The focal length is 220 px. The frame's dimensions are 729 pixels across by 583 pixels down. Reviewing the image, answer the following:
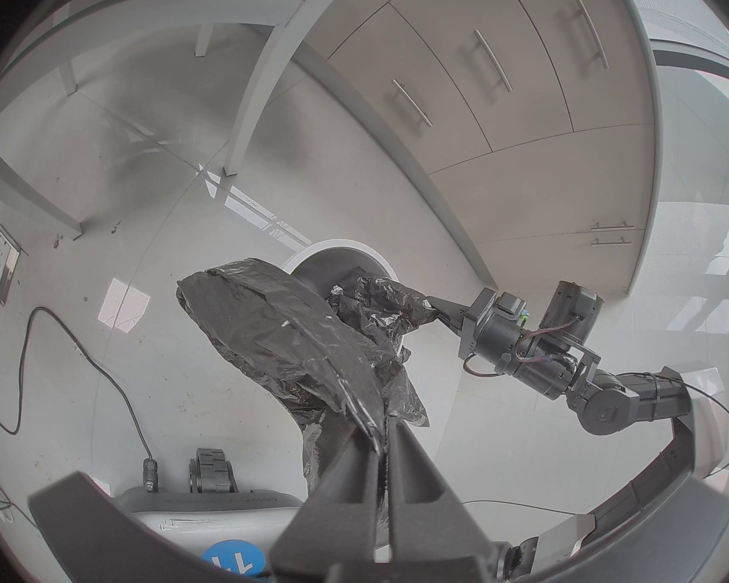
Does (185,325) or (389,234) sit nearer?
(185,325)

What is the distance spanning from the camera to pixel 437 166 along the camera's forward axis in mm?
618

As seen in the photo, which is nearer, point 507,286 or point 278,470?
point 278,470

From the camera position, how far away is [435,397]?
89.0 centimetres

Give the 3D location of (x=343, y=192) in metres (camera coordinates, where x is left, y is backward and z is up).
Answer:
(0.061, -0.593, 0.277)

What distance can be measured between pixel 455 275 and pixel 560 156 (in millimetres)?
667

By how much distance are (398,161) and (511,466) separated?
1295mm

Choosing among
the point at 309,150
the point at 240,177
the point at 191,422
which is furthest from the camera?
the point at 309,150

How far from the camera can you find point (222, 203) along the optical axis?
1.308 feet

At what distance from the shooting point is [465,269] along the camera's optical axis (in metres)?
1.064

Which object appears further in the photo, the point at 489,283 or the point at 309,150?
the point at 489,283

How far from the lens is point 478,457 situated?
2.500 ft

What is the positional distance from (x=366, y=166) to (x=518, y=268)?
0.780 meters

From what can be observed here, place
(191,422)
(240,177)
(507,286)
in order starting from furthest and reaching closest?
1. (507,286)
2. (240,177)
3. (191,422)

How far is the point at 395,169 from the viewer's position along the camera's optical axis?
2.398 feet

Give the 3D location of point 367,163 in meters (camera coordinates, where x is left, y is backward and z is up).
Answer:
(-0.007, -0.651, 0.406)

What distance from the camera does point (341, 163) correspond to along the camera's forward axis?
1.932 ft

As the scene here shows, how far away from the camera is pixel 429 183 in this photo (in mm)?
732

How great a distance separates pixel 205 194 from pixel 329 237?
0.306 m

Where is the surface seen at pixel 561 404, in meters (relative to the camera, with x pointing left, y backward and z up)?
(-0.807, -0.637, -0.457)

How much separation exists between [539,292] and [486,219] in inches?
21.53

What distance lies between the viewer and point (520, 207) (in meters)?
0.600

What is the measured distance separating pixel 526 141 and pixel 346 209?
51.7cm
